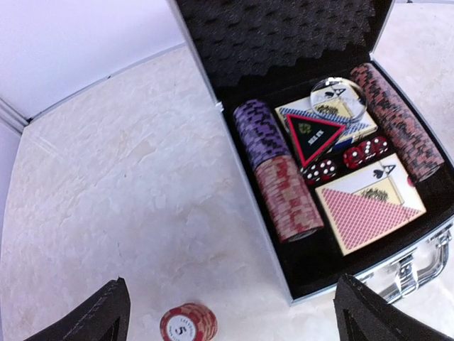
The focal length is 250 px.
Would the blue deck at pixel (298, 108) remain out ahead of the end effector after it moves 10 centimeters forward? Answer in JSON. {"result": true}
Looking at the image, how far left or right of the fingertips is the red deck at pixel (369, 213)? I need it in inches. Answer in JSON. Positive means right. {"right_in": 4.7}
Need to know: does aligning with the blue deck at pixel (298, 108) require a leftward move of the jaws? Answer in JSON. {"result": false}
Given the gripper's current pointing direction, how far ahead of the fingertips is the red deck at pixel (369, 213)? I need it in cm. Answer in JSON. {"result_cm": 9.0}
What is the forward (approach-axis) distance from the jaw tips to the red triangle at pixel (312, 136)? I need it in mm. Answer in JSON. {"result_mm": 150}
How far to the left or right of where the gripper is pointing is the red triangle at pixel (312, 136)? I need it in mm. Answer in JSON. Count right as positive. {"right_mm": 78}
